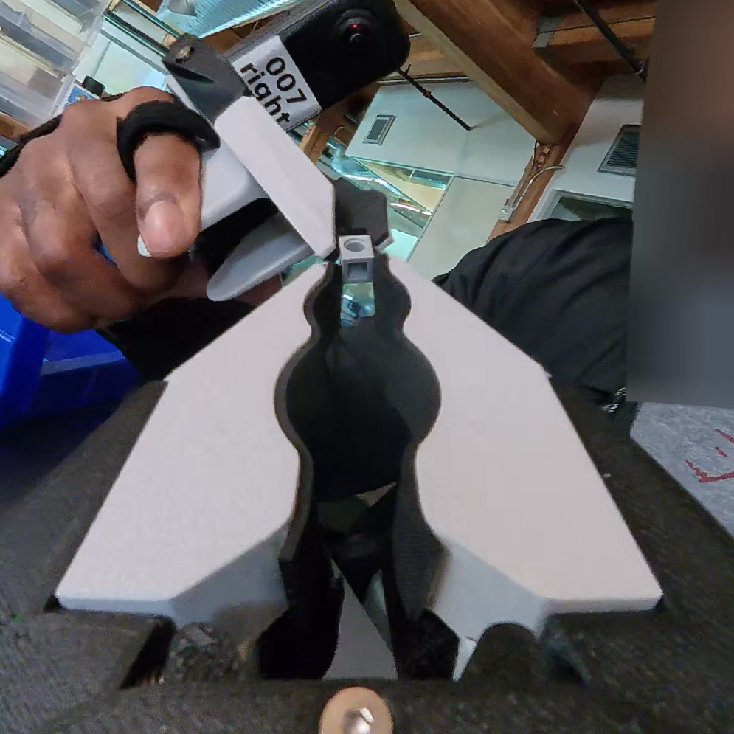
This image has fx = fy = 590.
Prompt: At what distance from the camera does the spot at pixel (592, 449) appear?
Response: Around 0.084 m

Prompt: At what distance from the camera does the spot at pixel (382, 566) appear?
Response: Around 0.445 m

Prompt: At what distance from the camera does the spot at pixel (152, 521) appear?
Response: Around 0.073 m

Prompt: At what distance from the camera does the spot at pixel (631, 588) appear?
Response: Around 0.068 m

